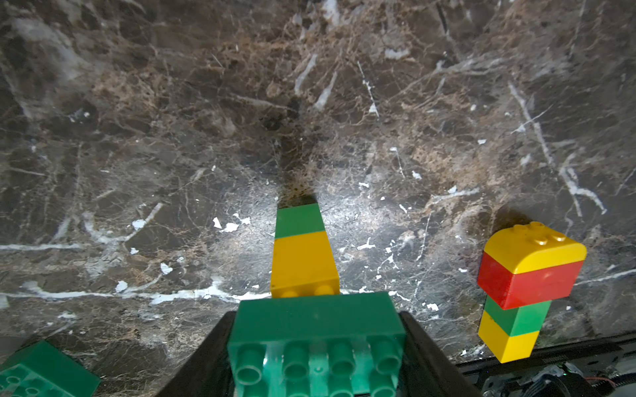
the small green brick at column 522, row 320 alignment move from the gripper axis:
right by 19 cm / down by 10 cm
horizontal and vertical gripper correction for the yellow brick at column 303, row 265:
left by 1 cm / up by 1 cm
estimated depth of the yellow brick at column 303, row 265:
11 cm
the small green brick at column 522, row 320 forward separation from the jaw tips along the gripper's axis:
7 cm
